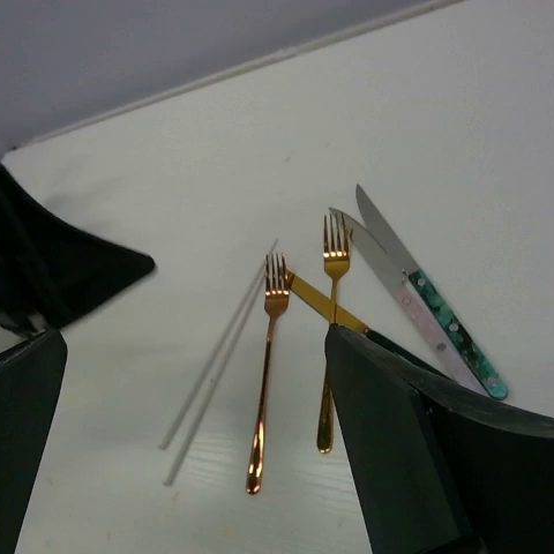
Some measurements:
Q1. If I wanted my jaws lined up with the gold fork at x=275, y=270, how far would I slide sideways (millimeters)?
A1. right: 70 mm

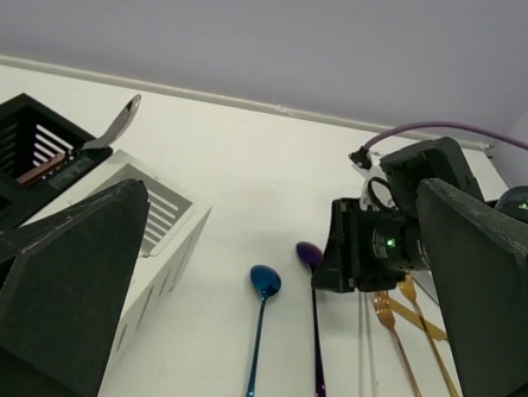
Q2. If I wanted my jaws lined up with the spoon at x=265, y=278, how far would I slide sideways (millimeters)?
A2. left: 34 mm

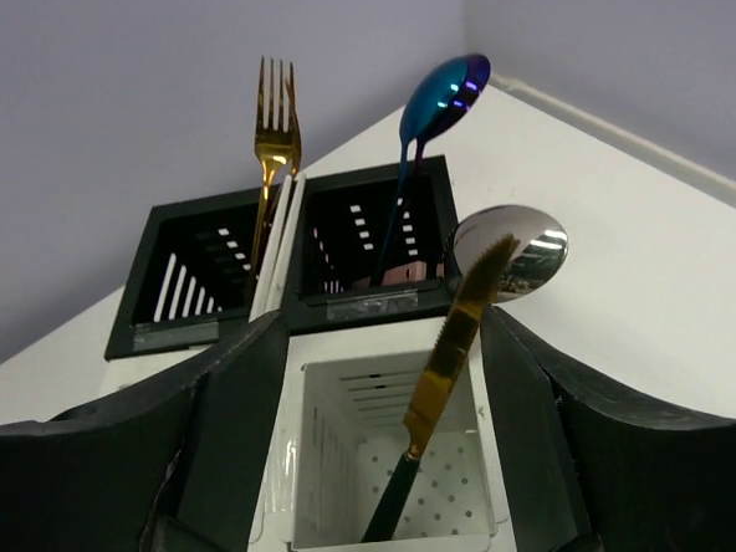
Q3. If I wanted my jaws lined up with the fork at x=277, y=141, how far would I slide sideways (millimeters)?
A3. left: 64 mm

